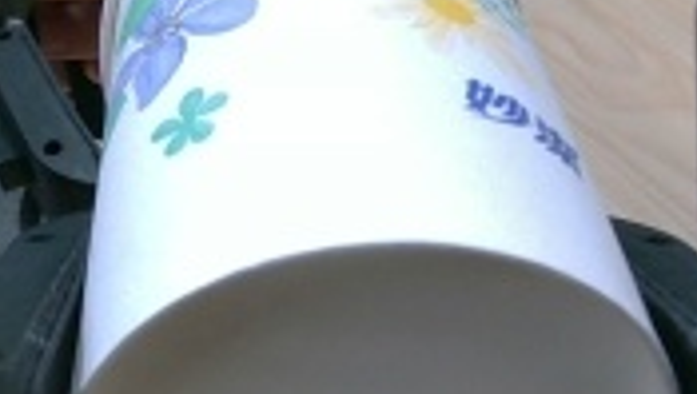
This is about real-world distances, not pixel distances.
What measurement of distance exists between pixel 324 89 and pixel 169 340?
23 mm

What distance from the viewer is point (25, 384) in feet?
0.19

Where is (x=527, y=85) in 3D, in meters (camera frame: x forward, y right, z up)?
(0.077, 0.015, 0.010)

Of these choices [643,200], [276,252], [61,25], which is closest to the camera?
[276,252]

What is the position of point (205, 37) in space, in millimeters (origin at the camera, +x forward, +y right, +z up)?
(77, -13, 14)

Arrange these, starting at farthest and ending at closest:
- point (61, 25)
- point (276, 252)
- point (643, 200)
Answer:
point (643, 200) → point (61, 25) → point (276, 252)

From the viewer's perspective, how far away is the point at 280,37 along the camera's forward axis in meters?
0.07

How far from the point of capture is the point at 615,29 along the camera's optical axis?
0.38 metres

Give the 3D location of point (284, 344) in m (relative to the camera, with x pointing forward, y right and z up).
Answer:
(0.060, -0.005, -0.010)

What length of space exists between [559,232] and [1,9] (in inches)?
5.04

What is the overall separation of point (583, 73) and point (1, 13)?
0.26m

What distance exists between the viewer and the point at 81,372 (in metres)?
0.06

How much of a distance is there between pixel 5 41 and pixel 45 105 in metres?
0.02

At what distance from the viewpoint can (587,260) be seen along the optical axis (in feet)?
0.20

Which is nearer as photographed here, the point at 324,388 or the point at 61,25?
the point at 324,388

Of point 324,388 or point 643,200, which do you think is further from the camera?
point 643,200

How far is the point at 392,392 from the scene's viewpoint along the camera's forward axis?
64 mm

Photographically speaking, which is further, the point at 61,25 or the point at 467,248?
the point at 61,25

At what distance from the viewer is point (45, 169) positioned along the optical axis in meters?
0.13

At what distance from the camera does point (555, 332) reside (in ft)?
0.20

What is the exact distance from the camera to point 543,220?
62mm
